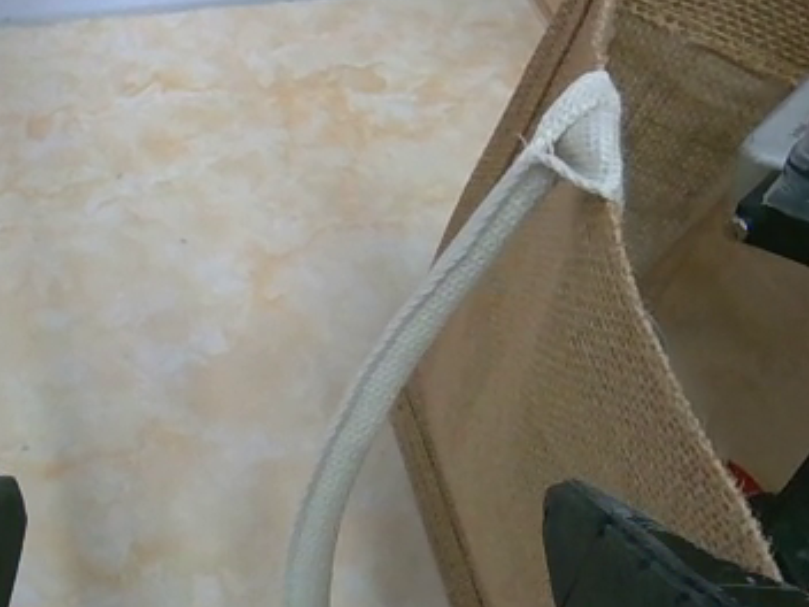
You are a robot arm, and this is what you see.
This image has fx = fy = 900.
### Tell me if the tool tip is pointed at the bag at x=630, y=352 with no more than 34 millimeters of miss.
No

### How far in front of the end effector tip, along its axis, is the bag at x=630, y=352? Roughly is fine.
Approx. 4 centimeters

